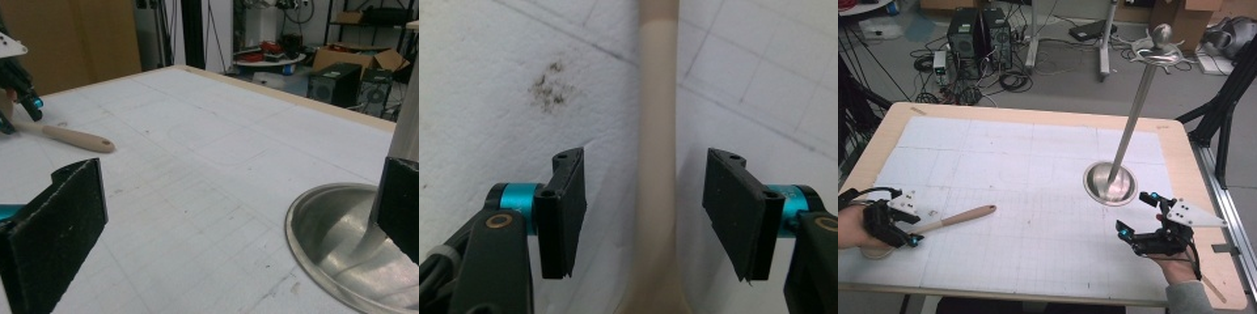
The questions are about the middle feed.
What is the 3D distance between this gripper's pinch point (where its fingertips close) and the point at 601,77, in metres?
0.04

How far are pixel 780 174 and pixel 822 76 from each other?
0.139 feet

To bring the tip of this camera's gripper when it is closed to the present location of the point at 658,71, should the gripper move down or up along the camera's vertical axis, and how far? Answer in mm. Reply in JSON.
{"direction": "up", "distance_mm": 40}

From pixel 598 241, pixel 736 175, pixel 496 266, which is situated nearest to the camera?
pixel 496 266

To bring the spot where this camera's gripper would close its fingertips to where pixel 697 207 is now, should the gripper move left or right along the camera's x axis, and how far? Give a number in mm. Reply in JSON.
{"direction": "right", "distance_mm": 19}

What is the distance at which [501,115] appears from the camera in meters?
0.11

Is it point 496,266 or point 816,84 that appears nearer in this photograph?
point 496,266

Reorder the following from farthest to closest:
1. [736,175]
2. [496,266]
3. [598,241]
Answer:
1. [598,241]
2. [736,175]
3. [496,266]

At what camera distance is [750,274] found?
0.07 m

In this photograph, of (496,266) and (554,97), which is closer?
(496,266)

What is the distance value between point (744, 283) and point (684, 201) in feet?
0.14

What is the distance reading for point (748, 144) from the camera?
110 millimetres

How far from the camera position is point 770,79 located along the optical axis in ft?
0.37

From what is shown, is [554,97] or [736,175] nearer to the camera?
[736,175]

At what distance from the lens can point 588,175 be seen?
0.360 ft

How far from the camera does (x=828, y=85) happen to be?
0.11 meters

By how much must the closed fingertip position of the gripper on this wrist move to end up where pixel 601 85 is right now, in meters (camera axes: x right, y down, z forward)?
(-0.017, -0.035, 0.000)

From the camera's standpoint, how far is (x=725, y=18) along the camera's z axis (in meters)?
0.12

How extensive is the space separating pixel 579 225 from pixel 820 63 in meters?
0.11

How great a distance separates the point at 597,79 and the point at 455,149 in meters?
0.06

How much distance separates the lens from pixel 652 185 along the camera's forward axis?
3.83 inches

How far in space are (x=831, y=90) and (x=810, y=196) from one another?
0.06m

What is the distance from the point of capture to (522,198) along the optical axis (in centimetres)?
7.5

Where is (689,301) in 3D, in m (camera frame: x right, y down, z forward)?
(0.022, 0.052, 0.103)

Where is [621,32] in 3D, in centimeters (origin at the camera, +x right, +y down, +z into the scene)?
(-0.3, -5.1, 11.6)

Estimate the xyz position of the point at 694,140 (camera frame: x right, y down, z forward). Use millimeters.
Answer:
(25, -6, 111)
